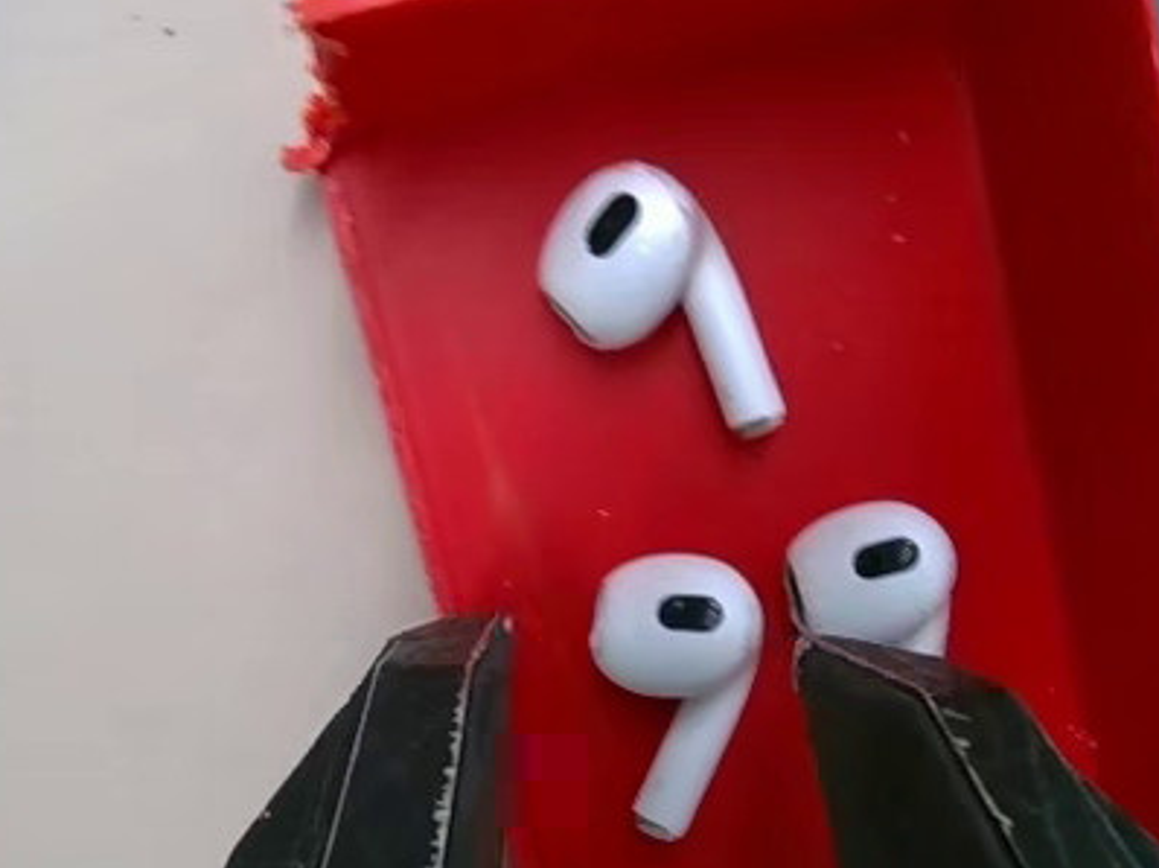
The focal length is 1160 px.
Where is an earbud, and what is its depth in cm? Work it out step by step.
Pixel: (630, 251)
Endpoints: (575, 192), (768, 433)
Span in pixels = √((768 - 575)² + (433 - 192)²) = 309 px
True span ≈ 3.2 cm
Distance from the camera = focal length · true span / span in pixels = 1160 · 3.2 / 309 = 12.0 cm
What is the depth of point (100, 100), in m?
0.117
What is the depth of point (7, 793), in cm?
12.3
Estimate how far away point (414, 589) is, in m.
0.126
